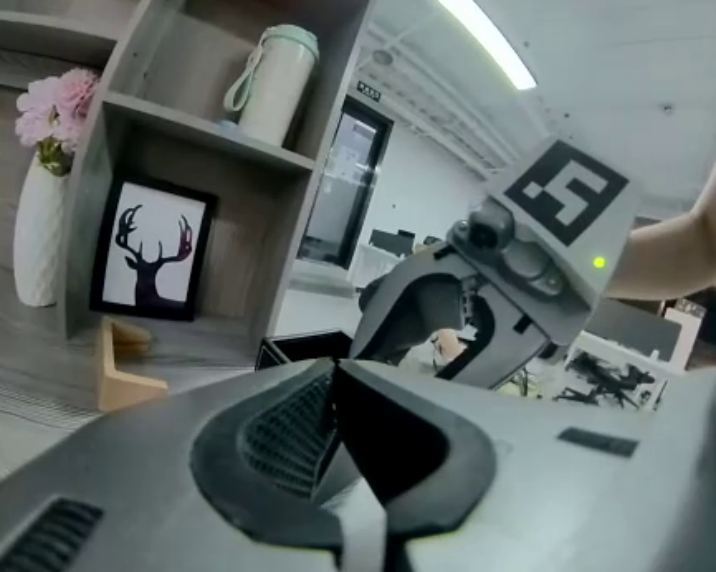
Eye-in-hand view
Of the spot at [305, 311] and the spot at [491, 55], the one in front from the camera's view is the spot at [491, 55].
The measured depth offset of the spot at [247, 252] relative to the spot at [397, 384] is 29.5 centimetres.
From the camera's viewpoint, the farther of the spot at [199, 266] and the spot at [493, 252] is the spot at [199, 266].
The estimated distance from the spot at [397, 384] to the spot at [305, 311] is 260.7 centimetres.
